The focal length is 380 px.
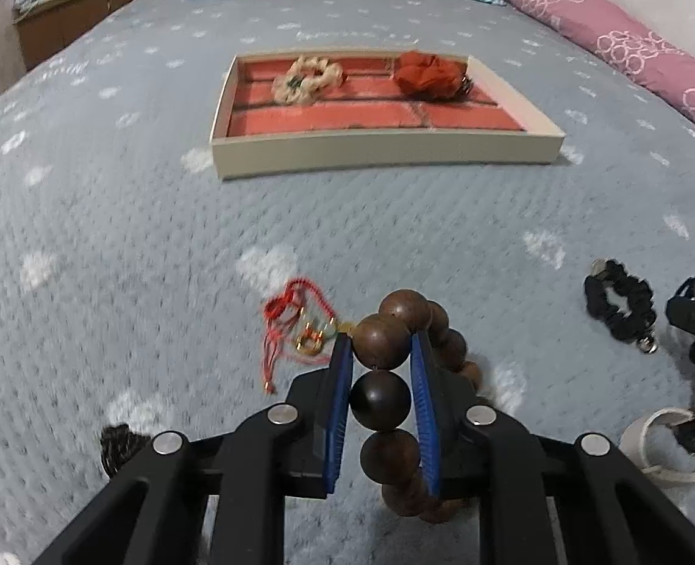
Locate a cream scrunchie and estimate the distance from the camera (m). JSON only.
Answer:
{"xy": [309, 78], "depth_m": 0.372}

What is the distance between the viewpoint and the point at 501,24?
0.852 m

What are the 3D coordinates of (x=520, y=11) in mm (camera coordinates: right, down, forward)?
(695, -1106, 1129)

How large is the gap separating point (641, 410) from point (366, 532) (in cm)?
17.1

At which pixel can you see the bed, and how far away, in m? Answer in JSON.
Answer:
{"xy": [106, 241], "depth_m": 0.239}

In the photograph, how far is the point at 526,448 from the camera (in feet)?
0.205

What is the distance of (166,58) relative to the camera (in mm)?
517

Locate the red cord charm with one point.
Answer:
[299, 321]

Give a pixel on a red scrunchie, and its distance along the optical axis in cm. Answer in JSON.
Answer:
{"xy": [428, 75], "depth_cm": 36.8}

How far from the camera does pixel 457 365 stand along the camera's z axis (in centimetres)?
14.9

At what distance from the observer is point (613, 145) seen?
378 millimetres

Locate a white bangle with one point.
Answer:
[667,443]

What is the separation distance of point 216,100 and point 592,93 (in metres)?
0.622

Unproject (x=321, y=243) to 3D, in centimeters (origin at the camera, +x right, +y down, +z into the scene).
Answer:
(-1.7, -2.6, 24.9)

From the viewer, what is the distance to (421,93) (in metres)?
0.392

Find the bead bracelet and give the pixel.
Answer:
[381,394]

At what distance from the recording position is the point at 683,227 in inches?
11.03

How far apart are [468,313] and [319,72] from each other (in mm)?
330

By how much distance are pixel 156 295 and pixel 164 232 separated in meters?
0.056

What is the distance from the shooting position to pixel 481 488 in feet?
0.206

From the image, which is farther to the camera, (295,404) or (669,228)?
(669,228)

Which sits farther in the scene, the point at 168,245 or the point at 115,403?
the point at 168,245

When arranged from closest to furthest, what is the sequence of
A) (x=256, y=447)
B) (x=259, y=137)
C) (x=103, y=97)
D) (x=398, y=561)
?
1. (x=256, y=447)
2. (x=398, y=561)
3. (x=259, y=137)
4. (x=103, y=97)
